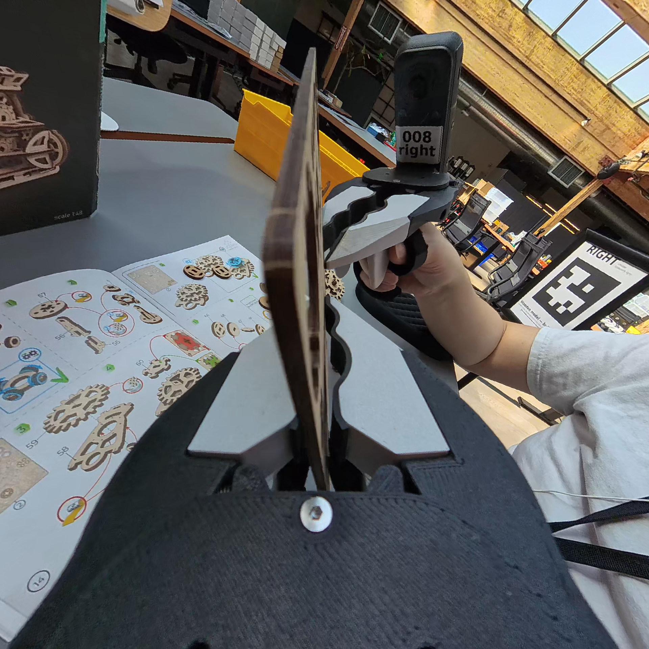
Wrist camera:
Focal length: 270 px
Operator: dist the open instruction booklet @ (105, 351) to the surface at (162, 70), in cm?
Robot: Roughly 410.4 cm.
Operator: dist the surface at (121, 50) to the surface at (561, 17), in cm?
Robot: Roughly 656.9 cm.
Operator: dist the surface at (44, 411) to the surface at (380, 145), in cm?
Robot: Roughly 238.3 cm.
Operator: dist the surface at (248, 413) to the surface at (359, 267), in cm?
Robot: Roughly 23.0 cm.
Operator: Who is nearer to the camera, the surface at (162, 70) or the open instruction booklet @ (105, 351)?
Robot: The open instruction booklet @ (105, 351) is closest.
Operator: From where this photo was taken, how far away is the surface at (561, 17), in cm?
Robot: Roughly 445.6 cm from the viewpoint.
